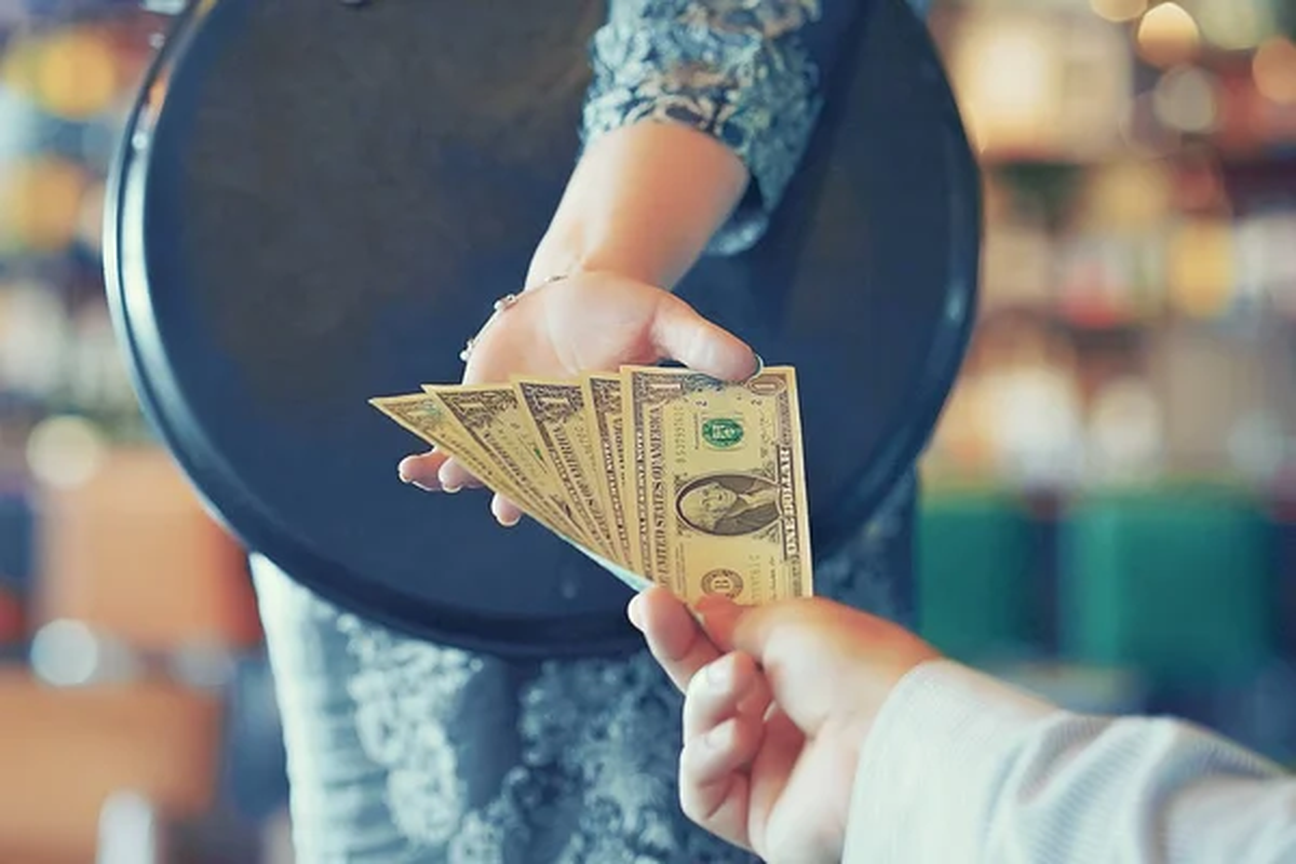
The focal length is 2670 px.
> Looking at the picture, what's the actual width of the one dollar bill located at (718, 484)?
~68 mm
> i need the depth for the one dollar bill located at (718, 484)
~1007 mm
